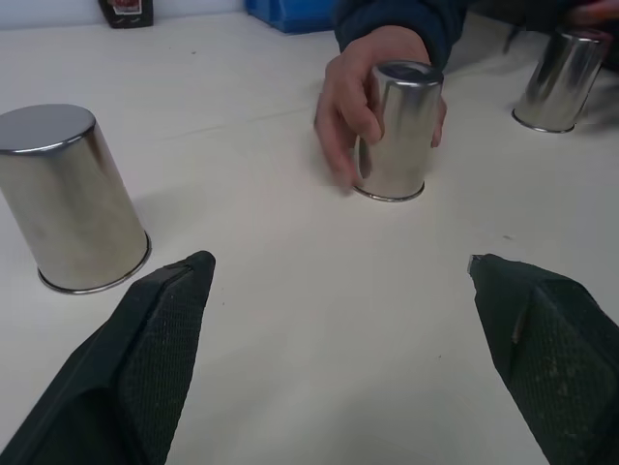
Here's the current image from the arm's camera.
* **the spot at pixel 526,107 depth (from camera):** 37 cm.
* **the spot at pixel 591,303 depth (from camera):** 7 cm.
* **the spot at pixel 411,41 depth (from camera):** 28 cm.
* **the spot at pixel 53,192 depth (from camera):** 17 cm.
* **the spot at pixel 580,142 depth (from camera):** 36 cm.
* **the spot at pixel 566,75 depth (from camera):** 33 cm.
